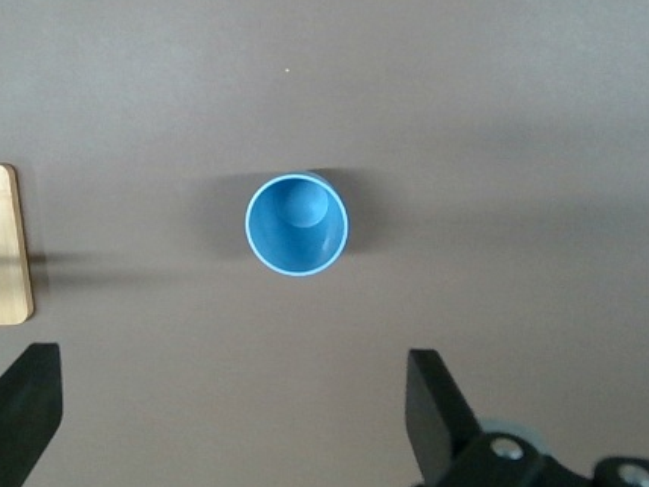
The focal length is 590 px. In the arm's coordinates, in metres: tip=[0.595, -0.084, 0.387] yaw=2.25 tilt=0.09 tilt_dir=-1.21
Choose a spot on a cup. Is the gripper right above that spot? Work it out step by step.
Cup: at (294, 213)
Going straight down, the gripper lands at: (295, 200)
Error right in the image ≈ -0.001 m
Error up in the image ≈ -0.013 m
Image right, in the arm's axes = (cos(yaw), sin(yaw)) = (cos(2.25), sin(2.25)) = (-0.628, 0.778)
Image up, in the arm's axes = (-sin(yaw), cos(yaw)) = (-0.778, -0.628)
Move = error right × image right + error up × image up = -0.001 × (-0.628, 0.778) + (-0.013) × (-0.778, -0.628) = (0.011, 0.007) m
New position = tip + move = (0.595, -0.084) + (0.011, 0.007) = (0.606, -0.077) m
Length of the move = √(0.011² + 0.007²) = 0.013 m
Lined up (within 0.02 m)? 0.013 < 0.02, so yes
